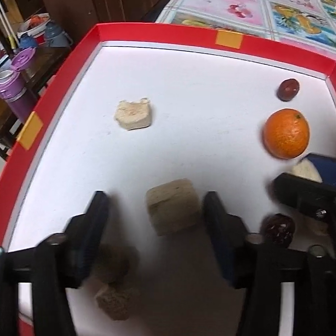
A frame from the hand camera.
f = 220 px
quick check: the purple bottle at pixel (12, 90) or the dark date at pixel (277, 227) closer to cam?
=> Going with the dark date.
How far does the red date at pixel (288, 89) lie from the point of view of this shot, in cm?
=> That's 16.2 centimetres.
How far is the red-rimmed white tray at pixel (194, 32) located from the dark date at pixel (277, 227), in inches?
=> Roughly 7.0 inches in a straight line.
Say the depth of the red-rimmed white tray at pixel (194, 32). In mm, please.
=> About 194 millimetres from the camera.
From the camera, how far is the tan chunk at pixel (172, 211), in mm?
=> Maybe 103 millimetres.
